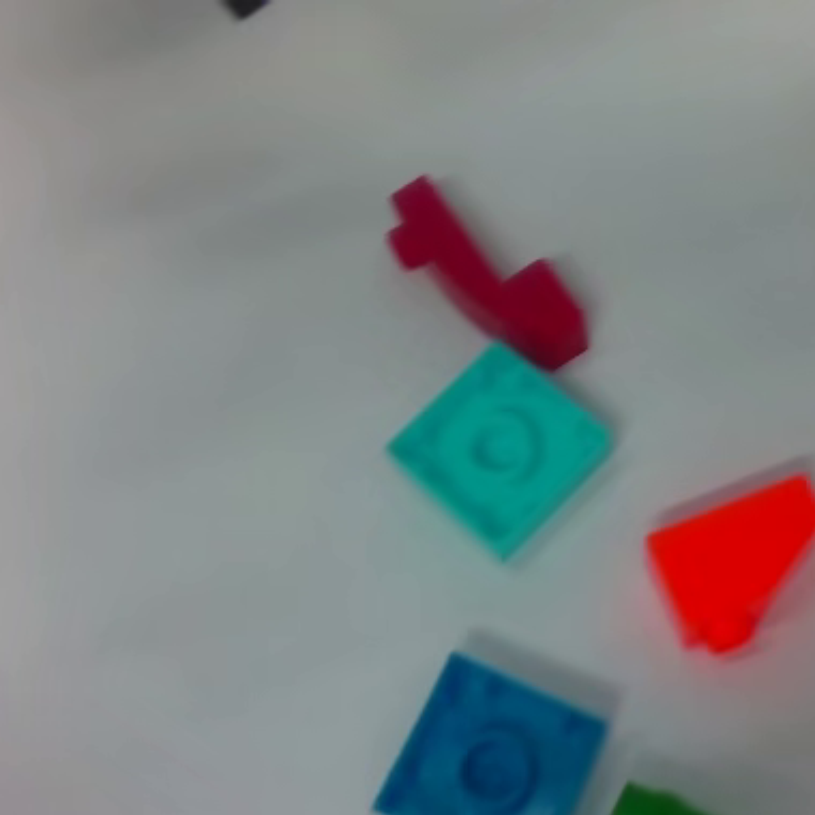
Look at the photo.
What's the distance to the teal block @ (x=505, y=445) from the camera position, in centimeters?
25 centimeters

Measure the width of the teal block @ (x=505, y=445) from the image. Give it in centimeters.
3 centimeters

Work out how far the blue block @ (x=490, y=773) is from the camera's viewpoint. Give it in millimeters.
228 millimeters

